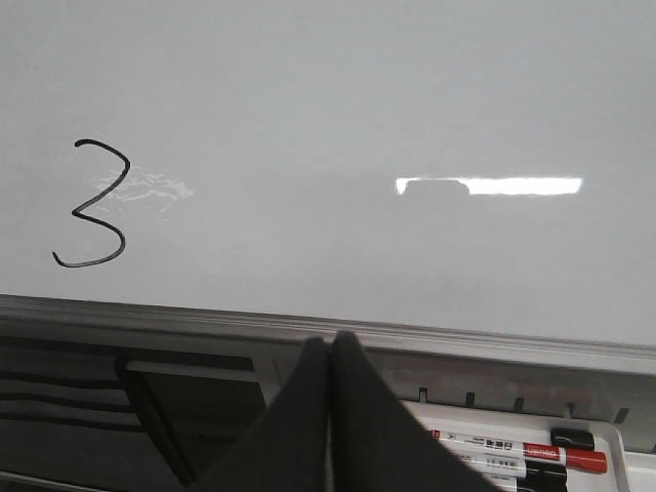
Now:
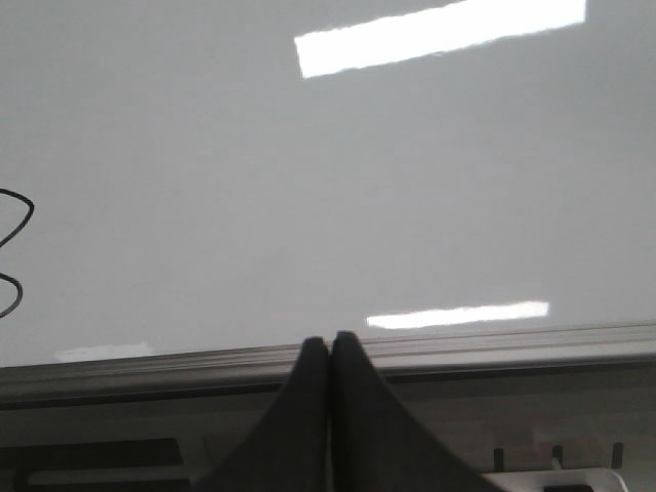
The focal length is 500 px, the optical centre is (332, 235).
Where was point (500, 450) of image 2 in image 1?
[522, 399]
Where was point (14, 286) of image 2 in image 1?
[118, 236]
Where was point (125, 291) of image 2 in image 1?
[215, 254]
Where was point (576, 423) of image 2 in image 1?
[593, 393]
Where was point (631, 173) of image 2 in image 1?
out of view
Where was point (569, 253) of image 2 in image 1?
[626, 279]
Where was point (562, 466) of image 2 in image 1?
[571, 416]
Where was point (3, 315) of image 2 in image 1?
[109, 259]
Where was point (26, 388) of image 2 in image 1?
[134, 323]
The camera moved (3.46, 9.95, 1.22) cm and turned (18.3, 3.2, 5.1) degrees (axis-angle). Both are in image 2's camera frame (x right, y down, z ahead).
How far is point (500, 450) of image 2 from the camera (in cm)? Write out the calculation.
In image 1: (522, 399)
Lens distortion: small
With the camera's turn undone = (522, 399) rotated by (-18.3, -3.2, -5.1) degrees = (543, 577)
Disparity in y = 577 - 450 = 127 px
Pixels from centre = 577 - 235 = 342 px
Depth = (focal length · move down - pixels from centre · move ahead) / disparity = (500 · 9.95 - 342 · 1.22) / 127 = (4975 - 417.24) / 127 = 4557.76 / 127 = 35.9 cm
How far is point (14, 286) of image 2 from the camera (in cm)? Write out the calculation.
In image 1: (118, 236)
Lens distortion: small
With the camera's turn undone = (118, 236) rotated by (-18.3, -3.2, -5.1) degrees = (78, 426)
Disparity in y = 426 - 286 = 140 px
Pixels from centre = 426 - 235 = 191 px
Depth = (focal length · move down - pixels from centre · move ahead) / disparity = (500 · 9.95 - 191 · 1.22) / 140 = (4975 - 233.02) / 140 = 4741.98 / 140 = 33.9 cm
